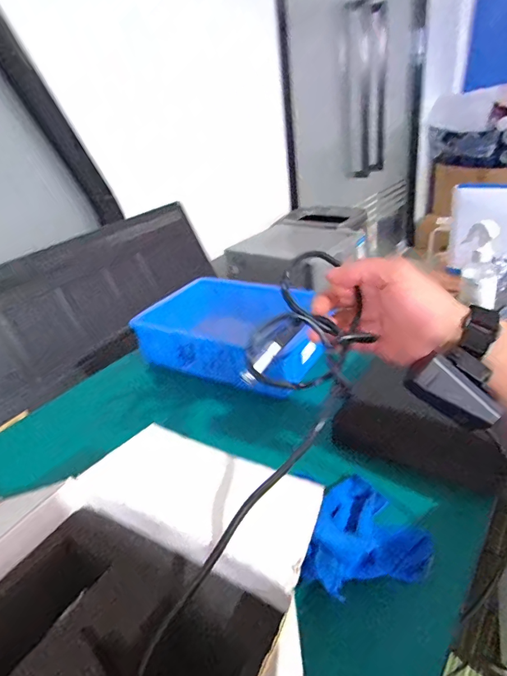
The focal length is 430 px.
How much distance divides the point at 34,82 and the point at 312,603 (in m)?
1.173

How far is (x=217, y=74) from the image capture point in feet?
5.448

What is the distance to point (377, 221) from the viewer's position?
2763mm

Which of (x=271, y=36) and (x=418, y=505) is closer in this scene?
(x=418, y=505)

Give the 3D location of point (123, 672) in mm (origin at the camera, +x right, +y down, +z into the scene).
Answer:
(-77, 198, 257)

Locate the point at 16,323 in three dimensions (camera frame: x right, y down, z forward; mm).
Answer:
(-505, -30, 922)

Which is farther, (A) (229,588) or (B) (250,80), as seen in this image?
(B) (250,80)

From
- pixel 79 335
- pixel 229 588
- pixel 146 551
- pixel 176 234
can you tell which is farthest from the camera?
pixel 176 234

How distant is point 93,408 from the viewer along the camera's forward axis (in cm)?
69.9

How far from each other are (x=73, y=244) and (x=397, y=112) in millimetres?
1843

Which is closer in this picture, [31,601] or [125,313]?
[31,601]

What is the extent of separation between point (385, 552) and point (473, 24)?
2.654 metres

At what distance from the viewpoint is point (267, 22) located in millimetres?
1437

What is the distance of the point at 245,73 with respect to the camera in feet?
5.273

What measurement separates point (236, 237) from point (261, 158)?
0.375 m

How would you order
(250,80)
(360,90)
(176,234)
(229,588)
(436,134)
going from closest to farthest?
(229,588)
(176,234)
(250,80)
(360,90)
(436,134)

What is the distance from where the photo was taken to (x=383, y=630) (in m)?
0.364

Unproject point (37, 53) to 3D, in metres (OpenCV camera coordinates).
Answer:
(-0.849, -1.121, 1.705)

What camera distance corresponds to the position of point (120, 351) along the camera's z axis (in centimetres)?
104.4

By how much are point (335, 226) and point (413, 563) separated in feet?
4.426

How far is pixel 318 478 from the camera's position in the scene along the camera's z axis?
50.1 centimetres

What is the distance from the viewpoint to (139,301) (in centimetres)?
114.2

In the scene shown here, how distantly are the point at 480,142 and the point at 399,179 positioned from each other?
0.510m
